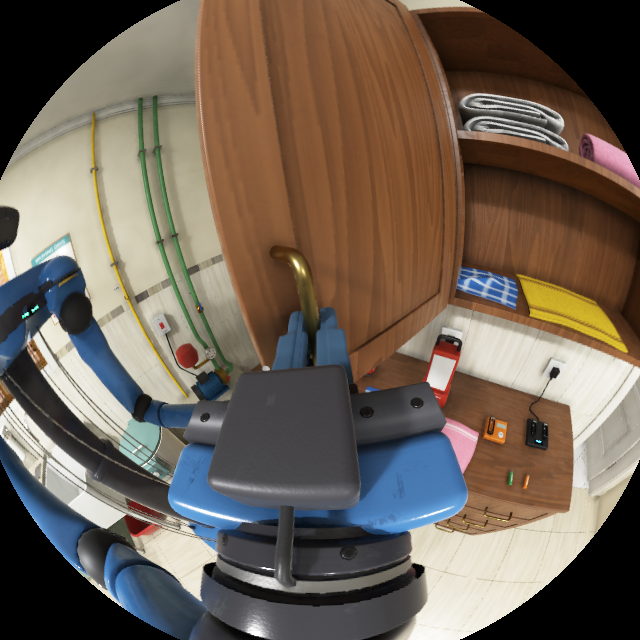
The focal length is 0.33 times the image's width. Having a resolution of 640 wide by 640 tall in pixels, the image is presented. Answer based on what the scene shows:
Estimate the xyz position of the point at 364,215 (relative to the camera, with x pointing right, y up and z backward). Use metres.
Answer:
(0.040, 0.095, -0.172)

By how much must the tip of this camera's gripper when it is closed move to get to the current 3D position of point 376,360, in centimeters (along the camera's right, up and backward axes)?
(7.8, -4.9, -10.7)

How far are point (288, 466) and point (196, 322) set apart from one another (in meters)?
1.526

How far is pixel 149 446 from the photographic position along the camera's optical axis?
735mm

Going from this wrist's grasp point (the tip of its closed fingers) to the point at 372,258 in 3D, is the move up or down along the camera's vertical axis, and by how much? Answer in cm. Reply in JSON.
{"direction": "up", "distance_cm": 6.5}

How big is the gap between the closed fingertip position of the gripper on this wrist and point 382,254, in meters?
0.110

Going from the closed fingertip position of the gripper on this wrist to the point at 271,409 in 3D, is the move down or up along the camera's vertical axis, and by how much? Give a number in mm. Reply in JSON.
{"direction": "down", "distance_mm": 17}

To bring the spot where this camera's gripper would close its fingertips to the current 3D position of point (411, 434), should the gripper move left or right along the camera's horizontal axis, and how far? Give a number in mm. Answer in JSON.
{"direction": "right", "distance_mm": 32}

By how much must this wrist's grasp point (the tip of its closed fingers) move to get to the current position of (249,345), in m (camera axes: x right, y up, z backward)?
(-0.600, -0.214, -1.565)

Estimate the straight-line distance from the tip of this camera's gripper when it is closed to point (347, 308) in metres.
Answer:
0.056

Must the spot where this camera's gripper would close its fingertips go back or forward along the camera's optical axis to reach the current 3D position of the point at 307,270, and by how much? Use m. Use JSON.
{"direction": "back", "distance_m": 0.046}

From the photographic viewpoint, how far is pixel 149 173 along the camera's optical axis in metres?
0.735

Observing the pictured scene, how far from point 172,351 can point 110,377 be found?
0.901 m

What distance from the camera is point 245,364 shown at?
5.678 ft

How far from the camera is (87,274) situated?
0.625m

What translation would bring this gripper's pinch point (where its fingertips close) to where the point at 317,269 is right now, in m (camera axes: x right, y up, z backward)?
(0.002, 0.044, -0.008)

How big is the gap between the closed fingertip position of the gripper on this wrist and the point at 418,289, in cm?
19.3

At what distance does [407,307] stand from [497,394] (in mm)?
727

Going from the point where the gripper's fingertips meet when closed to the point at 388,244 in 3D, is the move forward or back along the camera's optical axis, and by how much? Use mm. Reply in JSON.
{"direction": "forward", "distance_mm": 47}

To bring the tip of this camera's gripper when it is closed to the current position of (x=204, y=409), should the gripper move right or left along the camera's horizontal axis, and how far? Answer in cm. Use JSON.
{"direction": "left", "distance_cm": 4.3}
